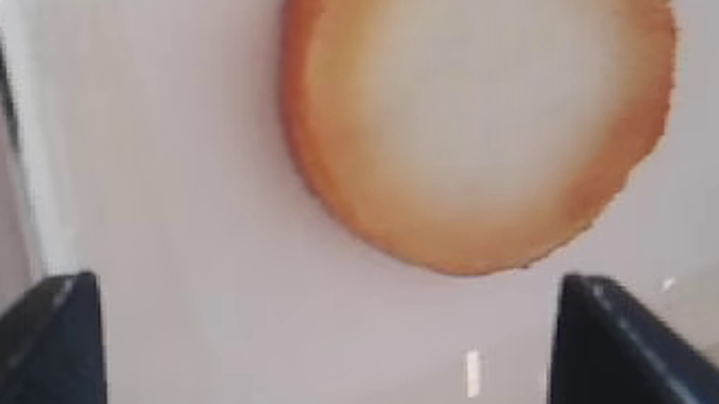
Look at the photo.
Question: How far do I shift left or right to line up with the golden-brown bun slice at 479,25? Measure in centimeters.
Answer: 3.4 centimeters to the right

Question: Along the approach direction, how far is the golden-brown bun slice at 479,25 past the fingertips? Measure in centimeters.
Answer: 11.9 centimeters

